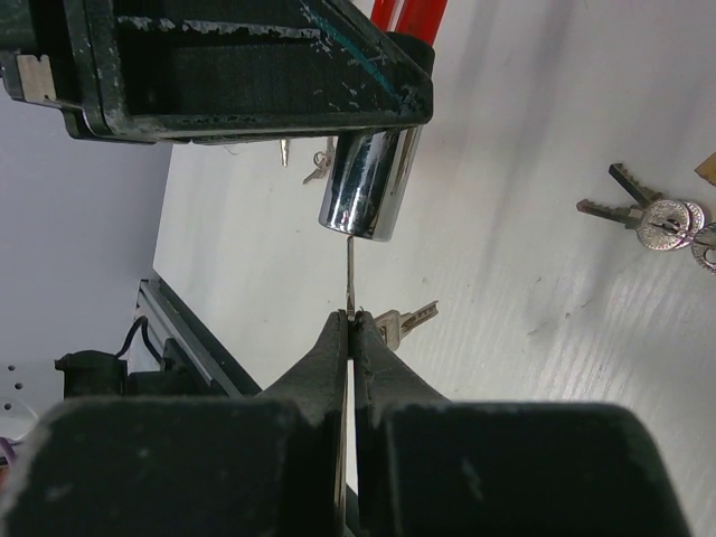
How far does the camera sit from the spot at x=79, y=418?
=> 0.034 m
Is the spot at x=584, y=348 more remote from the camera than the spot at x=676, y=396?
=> Yes
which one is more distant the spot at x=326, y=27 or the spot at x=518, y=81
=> The spot at x=518, y=81
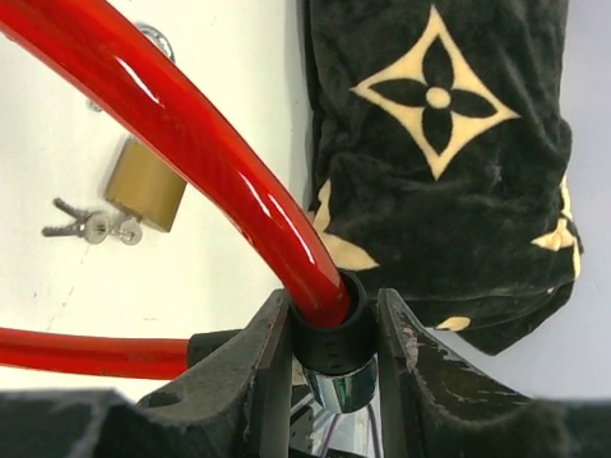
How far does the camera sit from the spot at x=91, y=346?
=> 0.163 m
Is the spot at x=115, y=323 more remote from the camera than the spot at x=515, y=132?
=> No
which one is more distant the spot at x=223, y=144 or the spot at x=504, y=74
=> The spot at x=504, y=74
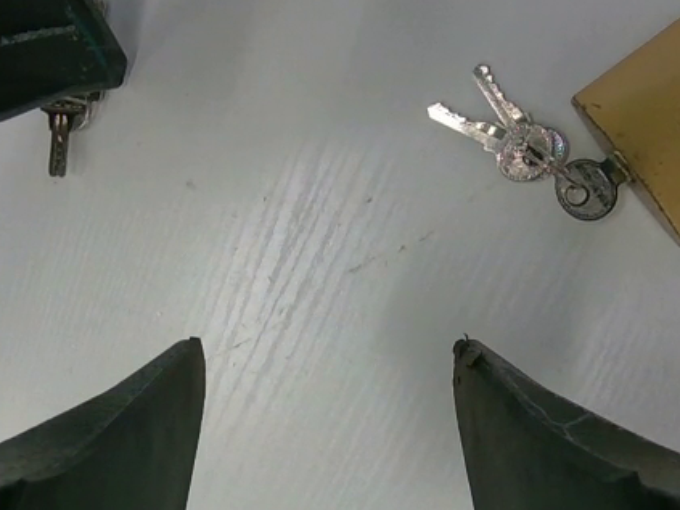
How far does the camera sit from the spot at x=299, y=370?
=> 0.231 m
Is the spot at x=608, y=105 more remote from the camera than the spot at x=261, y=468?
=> No
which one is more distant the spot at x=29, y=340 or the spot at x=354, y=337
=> The spot at x=29, y=340
